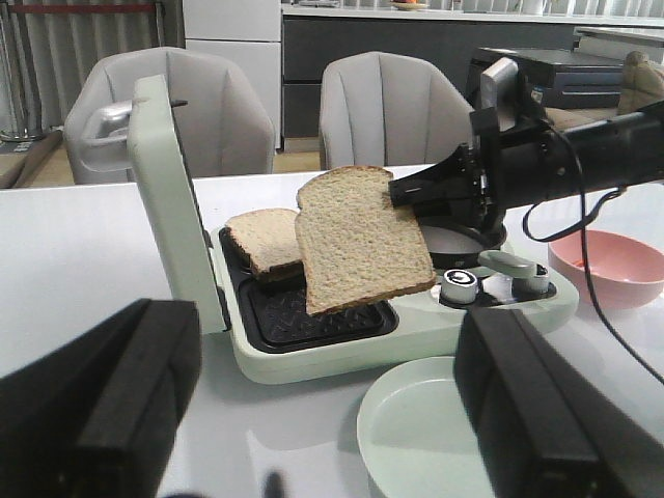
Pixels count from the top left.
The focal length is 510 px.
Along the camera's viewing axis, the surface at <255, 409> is forty-three centimetres out.
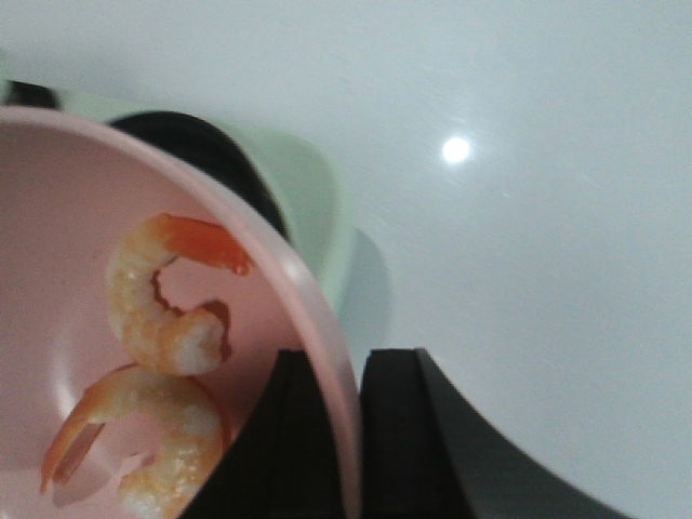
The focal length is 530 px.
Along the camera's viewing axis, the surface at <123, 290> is fifteen centimetres out.
